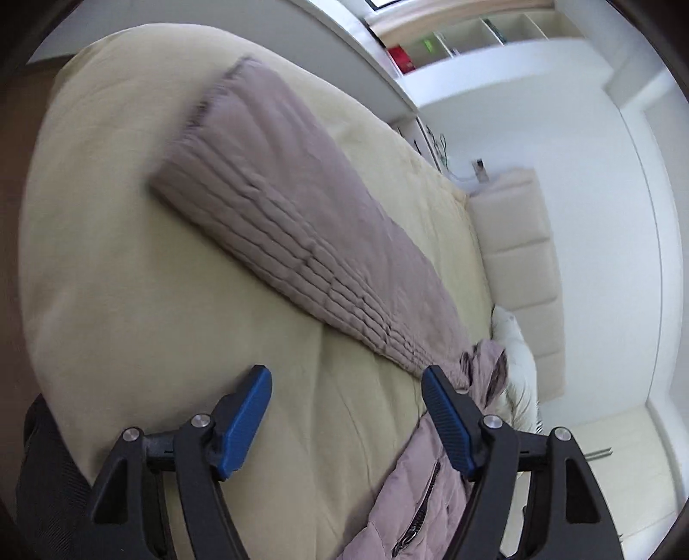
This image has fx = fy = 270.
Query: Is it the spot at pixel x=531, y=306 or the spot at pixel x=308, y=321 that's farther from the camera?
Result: The spot at pixel x=531, y=306.
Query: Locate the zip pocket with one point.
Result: x=420, y=516
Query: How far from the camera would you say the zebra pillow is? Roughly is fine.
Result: I can't answer that: there isn't a zebra pillow in the photo.
